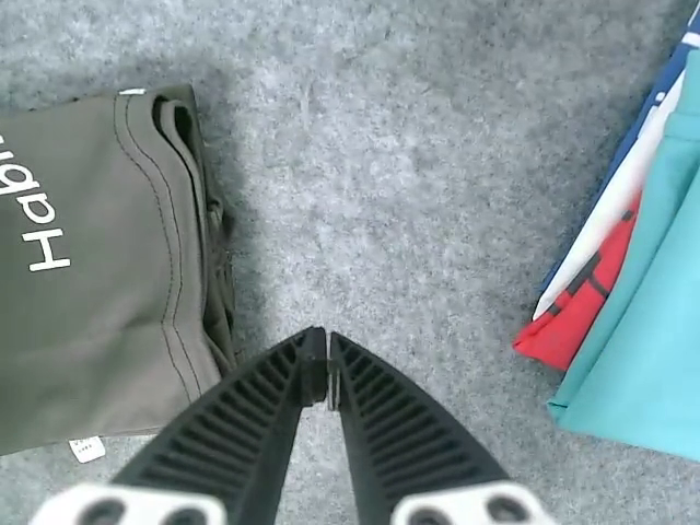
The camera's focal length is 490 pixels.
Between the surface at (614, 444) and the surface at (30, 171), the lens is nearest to the surface at (30, 171).
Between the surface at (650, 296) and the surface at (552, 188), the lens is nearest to the surface at (650, 296).
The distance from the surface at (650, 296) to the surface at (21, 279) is 10 inches.
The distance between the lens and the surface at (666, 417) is 8 inches.
